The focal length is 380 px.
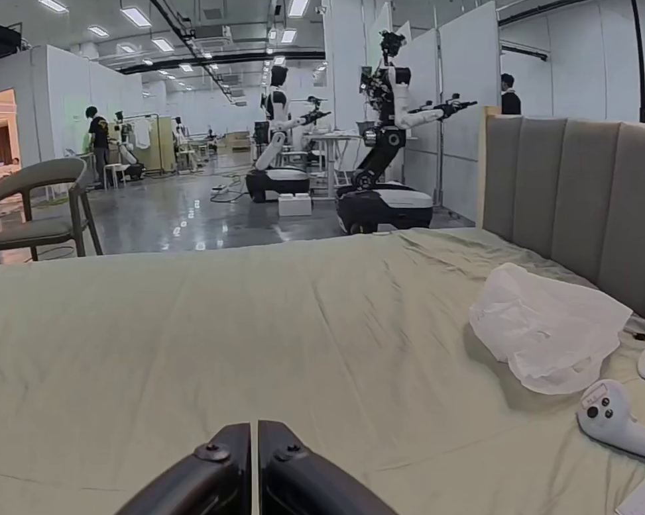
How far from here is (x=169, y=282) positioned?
0.766 metres

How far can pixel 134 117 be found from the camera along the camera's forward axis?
6.579m

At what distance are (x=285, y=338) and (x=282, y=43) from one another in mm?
8107

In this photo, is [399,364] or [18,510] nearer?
[18,510]

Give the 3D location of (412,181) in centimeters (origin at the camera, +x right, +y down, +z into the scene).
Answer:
(103.5, -86.0, 417.7)

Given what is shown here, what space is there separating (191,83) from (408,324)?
25.697 ft

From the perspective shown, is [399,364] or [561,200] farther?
[561,200]

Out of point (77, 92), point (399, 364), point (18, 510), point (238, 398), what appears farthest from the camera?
point (77, 92)

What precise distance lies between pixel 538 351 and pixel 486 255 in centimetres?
49.8

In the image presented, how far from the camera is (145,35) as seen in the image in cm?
645.0

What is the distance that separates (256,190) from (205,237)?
1.274m

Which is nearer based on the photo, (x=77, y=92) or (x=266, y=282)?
(x=266, y=282)

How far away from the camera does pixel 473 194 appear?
2987 mm

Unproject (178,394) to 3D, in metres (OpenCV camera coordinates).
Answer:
(-0.175, 0.171, 0.424)

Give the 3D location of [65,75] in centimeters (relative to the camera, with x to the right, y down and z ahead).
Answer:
(-486.4, -366.8, 562.3)

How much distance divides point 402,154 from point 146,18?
231.57 inches

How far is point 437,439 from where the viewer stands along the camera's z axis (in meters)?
0.366

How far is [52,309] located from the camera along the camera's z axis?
2.019ft

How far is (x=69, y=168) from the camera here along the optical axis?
5.502 feet

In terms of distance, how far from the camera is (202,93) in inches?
276.24

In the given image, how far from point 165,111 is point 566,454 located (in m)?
8.228

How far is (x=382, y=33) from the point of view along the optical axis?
8.238 feet

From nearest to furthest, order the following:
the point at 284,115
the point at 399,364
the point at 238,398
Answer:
1. the point at 238,398
2. the point at 399,364
3. the point at 284,115
